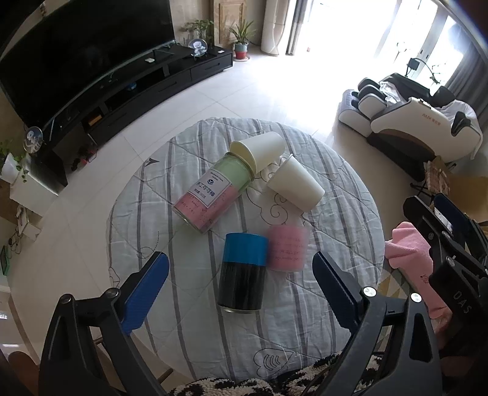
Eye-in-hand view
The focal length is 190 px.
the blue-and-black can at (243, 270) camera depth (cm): 24.3
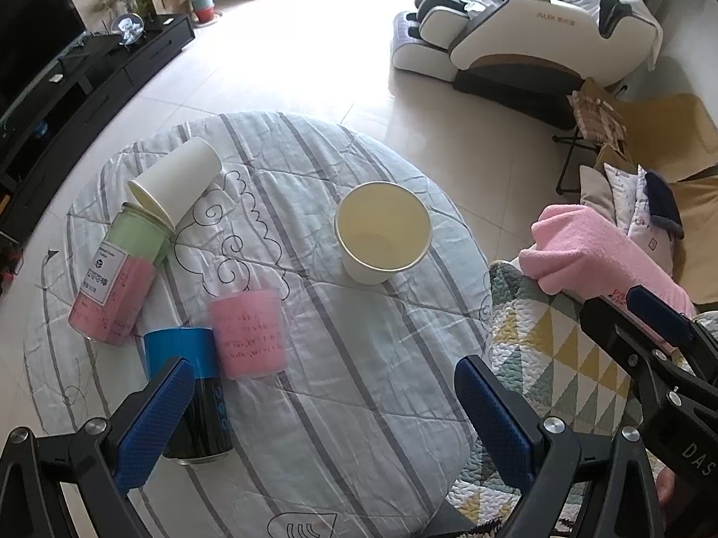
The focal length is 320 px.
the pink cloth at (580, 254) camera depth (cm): 52.0
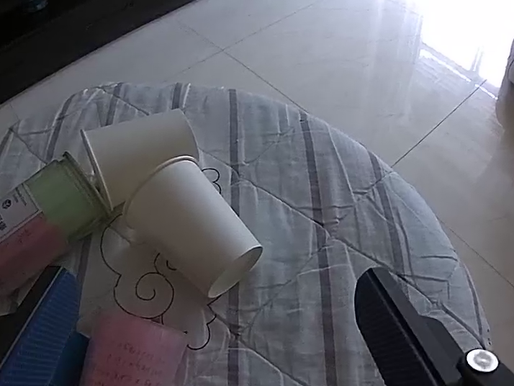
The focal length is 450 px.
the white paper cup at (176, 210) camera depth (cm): 31.4
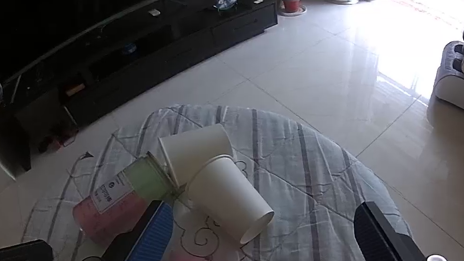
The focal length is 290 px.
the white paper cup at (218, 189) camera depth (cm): 31.8
